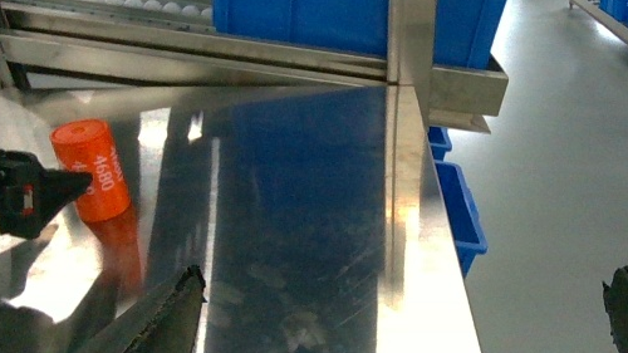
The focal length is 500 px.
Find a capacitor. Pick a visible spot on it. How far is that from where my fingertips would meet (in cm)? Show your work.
Where the fingertips would meet: pixel (401, 280), depth ≈ 10.1 cm
Capacitor: pixel (103, 192), depth ≈ 45.0 cm
Ahead = object depth - fingertip depth = 45.0 - 10.1 = 34.9 cm
Right of the fingertips ≈ -23.7 cm
Down from the fingertips ≈ 0.0 cm
Total distance = √(ahead² + right² + down²) = √(34.9² + (-23.7)² + 0.0²) = 42.2 cm
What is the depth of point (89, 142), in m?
0.427
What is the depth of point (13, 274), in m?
0.399
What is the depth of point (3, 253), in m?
0.421
